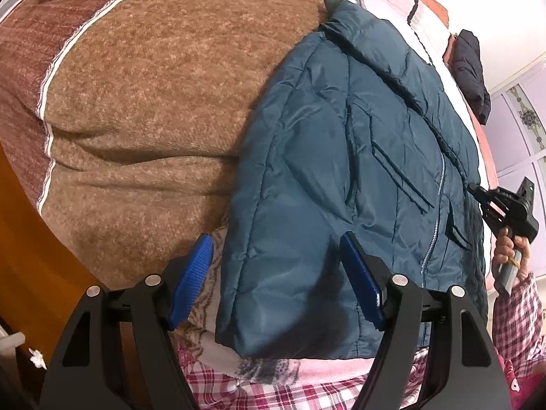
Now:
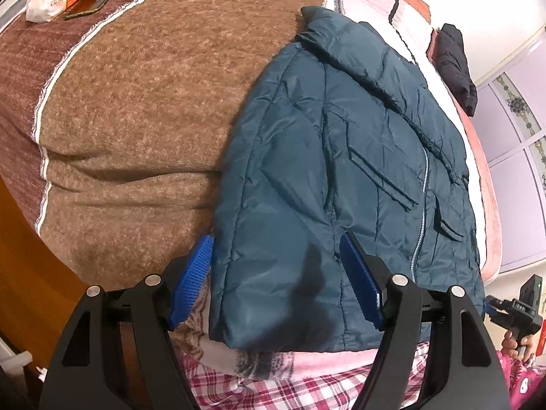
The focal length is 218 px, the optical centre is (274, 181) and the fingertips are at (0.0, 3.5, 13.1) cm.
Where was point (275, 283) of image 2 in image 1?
[295, 285]
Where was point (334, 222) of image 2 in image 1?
[356, 220]
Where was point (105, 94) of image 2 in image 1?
[117, 69]
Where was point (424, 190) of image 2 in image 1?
[439, 194]
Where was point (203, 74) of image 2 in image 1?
[222, 55]
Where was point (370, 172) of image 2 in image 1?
[391, 170]
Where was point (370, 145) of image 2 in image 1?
[392, 142]
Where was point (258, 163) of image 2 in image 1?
[280, 149]
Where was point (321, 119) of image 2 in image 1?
[344, 110]
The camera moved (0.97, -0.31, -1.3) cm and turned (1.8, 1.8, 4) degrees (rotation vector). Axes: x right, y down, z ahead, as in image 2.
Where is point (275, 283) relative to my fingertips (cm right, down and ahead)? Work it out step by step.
In image 1: (295, 285)
Lens distortion: too large to triangulate
Depth ≈ 10.4 cm
Right of the camera ≈ 0.0 cm
Down from the camera ≈ 5.3 cm
Offset = (right, down, depth) - fingertips = (0.0, 5.3, 10.4) - (0.0, 3.5, 13.1) = (0.0, 1.8, -2.7) cm
Is that point where the fingertips would close? maybe
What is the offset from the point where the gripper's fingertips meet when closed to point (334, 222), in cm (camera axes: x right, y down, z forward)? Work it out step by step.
In image 1: (356, 220)
Lens distortion: too large to triangulate
Depth ≈ 16.4 cm
Right of the camera ≈ 4.7 cm
Down from the camera ≈ 3.2 cm
Offset = (right, down, depth) - fingertips = (4.7, 3.2, 16.4) - (0.0, 3.5, 13.1) = (4.7, -0.3, 3.3) cm
Is that point where the fingertips would close? no
